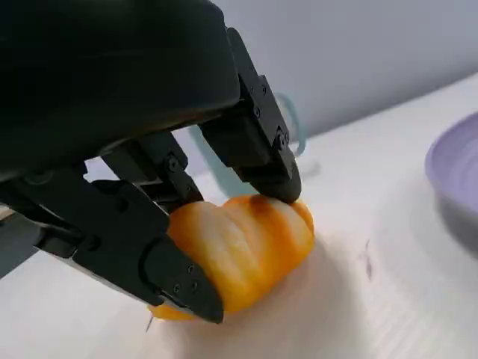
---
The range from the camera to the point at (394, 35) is 367 millimetres.
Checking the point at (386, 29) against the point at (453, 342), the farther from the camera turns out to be the point at (386, 29).
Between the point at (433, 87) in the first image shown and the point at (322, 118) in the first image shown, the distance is 147 millimetres.
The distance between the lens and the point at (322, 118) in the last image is 439 millimetres.
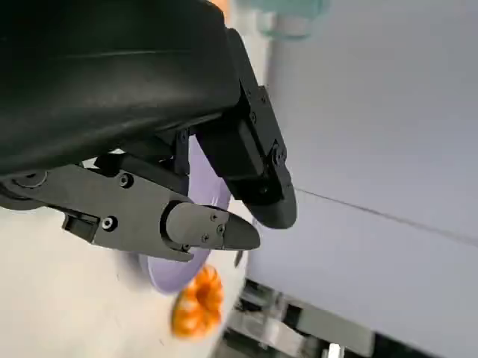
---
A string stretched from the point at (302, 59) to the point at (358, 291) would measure 491 millimetres.
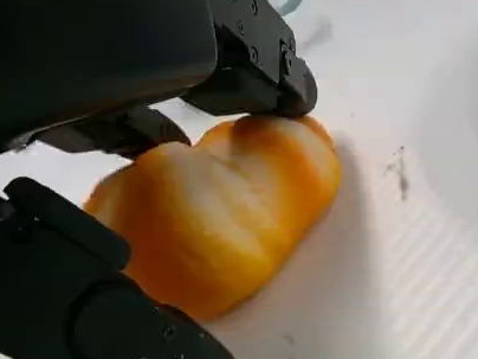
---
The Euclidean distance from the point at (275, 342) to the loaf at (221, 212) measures 43 millimetres.
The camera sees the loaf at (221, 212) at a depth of 140 millimetres.
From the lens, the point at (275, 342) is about 141 millimetres away.
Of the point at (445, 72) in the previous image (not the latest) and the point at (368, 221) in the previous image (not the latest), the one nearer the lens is the point at (445, 72) in the previous image (not the latest).
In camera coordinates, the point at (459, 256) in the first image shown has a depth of 141 millimetres.
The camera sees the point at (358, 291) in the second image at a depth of 632 millimetres.
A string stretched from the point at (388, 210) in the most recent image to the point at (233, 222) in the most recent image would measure 56 millimetres.
